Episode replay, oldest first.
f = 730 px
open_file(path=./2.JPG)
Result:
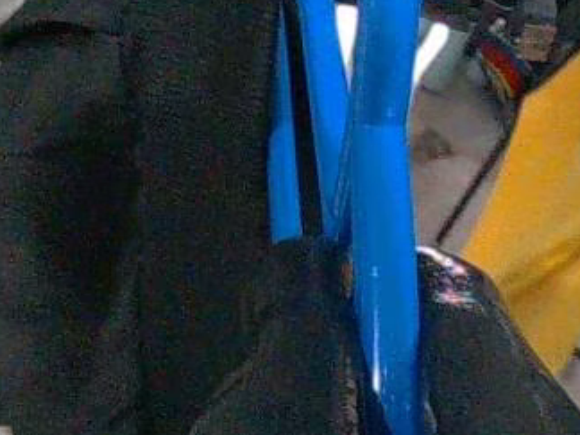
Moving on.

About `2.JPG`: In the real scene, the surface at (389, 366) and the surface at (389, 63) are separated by 3.2 centimetres, point to point.
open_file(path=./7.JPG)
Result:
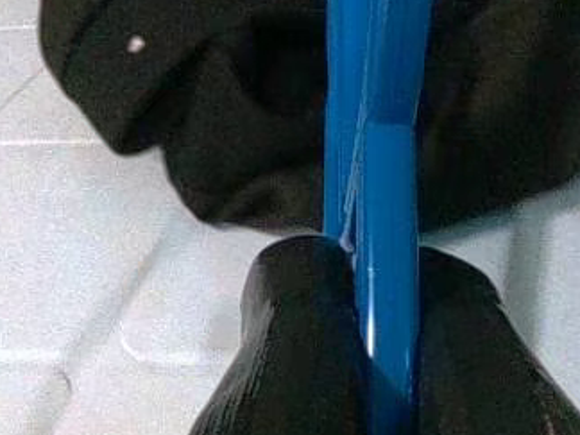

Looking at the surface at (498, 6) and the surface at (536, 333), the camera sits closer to the surface at (536, 333).
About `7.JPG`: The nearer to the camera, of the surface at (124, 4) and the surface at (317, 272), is the surface at (317, 272).
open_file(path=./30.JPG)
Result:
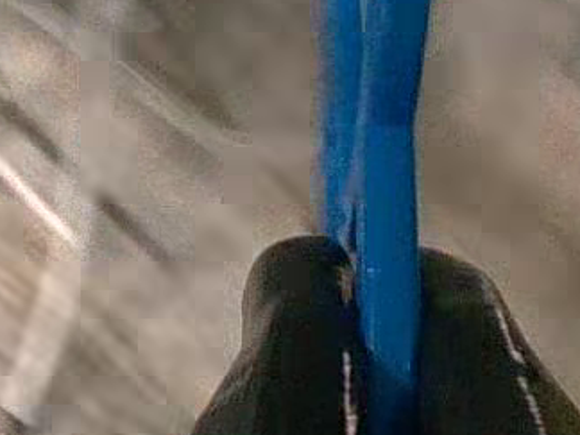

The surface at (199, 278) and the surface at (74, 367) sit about 19.8 centimetres from each other.
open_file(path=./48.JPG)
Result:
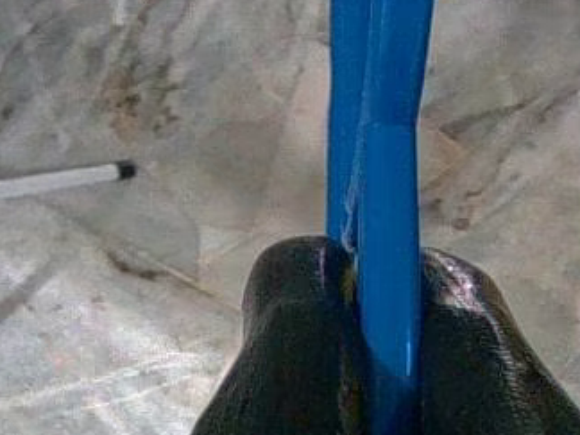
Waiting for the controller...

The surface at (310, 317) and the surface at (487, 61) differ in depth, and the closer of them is the surface at (310, 317).
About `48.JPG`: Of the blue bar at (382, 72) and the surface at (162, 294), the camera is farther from the surface at (162, 294).
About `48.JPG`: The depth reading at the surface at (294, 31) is 122.4 centimetres.
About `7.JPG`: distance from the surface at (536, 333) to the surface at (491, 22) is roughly 9.9 centimetres
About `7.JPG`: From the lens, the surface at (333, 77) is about 14.9 centimetres away.
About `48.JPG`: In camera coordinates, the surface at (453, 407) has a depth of 6.2 centimetres.
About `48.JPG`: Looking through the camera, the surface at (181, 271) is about 95.2 centimetres away.
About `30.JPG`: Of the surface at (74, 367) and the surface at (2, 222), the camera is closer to the surface at (74, 367).
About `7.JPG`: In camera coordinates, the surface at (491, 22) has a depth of 22.7 centimetres.
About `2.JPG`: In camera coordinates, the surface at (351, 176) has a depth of 8.0 centimetres.
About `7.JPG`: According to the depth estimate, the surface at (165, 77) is 21.9 centimetres from the camera.
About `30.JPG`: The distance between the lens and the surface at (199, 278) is 99.4 centimetres.
